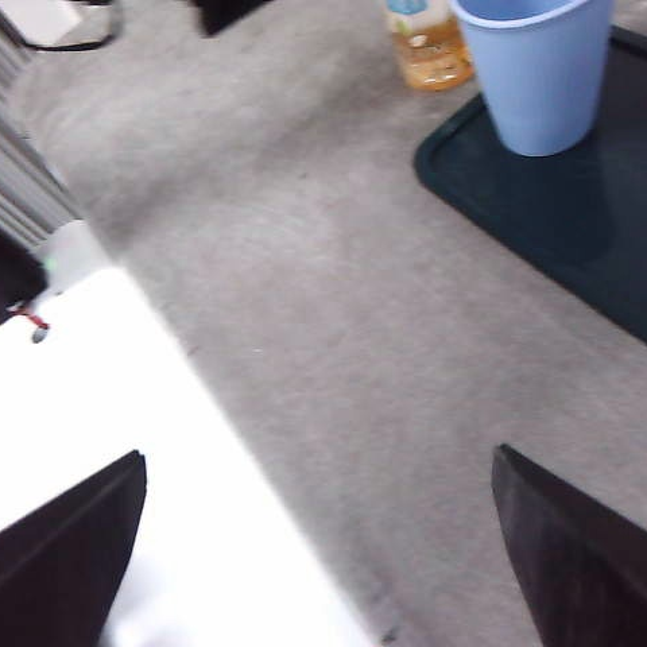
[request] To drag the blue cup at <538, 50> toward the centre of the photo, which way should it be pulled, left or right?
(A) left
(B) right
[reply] (A)
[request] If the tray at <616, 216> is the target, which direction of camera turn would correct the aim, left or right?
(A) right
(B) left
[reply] (A)
